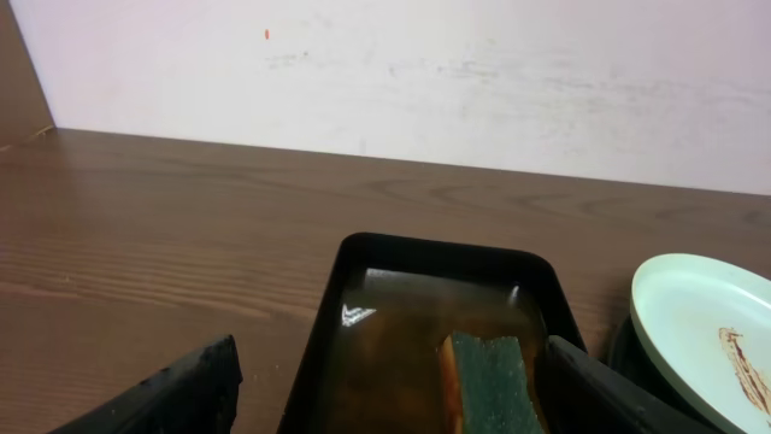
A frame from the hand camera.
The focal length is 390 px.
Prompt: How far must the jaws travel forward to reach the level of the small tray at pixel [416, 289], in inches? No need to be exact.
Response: 9 in

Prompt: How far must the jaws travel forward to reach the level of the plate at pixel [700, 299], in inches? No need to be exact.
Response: 8 in

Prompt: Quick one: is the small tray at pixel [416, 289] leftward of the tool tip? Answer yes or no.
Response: no

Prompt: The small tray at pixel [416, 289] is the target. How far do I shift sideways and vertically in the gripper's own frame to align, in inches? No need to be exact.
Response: 1 in to the right and 6 in down

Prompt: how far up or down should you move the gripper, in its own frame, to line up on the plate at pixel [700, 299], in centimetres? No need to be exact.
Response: 14 cm down

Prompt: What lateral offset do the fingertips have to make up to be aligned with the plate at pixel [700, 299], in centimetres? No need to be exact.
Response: 28 cm to the right

